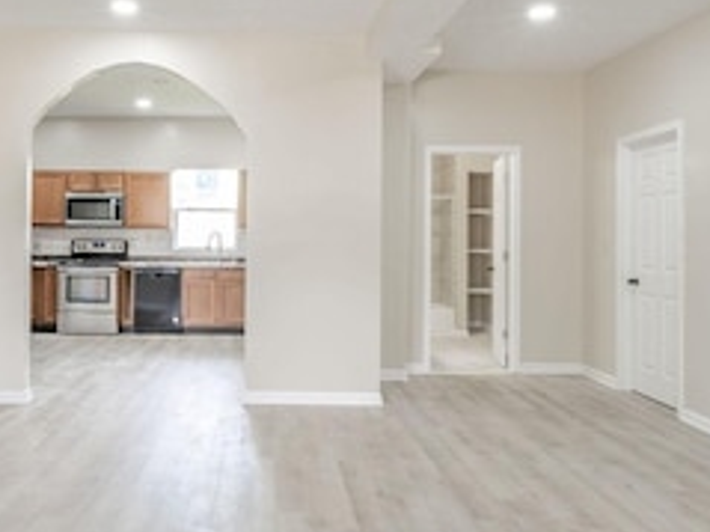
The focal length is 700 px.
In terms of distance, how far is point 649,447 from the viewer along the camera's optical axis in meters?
4.48

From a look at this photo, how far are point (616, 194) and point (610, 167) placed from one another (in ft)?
0.80

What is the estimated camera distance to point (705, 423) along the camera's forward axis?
494 centimetres

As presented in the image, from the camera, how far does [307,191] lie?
5.04m

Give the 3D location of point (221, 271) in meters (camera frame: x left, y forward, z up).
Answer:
(1.70, 8.47, -0.04)

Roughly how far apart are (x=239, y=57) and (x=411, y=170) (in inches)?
80.8

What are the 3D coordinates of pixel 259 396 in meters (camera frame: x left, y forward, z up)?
(0.73, 5.09, -0.92)

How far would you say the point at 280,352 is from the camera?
5099 millimetres

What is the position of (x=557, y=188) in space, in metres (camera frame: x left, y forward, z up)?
(-1.74, 6.59, 0.74)

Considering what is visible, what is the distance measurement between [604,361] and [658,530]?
3261 mm

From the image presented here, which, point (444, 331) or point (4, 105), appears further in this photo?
point (444, 331)

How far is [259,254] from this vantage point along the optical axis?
16.5 ft

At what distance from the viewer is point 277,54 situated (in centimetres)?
494

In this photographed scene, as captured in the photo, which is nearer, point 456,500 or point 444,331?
point 456,500

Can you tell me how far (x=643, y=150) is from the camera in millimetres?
5832

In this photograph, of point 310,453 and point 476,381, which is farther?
point 476,381

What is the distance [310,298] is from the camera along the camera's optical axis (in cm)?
511

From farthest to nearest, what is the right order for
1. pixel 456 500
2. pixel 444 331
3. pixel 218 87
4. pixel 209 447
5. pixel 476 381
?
pixel 444 331
pixel 476 381
pixel 218 87
pixel 209 447
pixel 456 500

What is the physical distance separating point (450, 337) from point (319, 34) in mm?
4958

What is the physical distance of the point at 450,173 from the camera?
30.9 ft

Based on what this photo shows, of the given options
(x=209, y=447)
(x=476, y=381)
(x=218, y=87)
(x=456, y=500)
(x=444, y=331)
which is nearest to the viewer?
(x=456, y=500)

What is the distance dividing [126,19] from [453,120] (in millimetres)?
3108

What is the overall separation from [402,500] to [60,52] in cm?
371
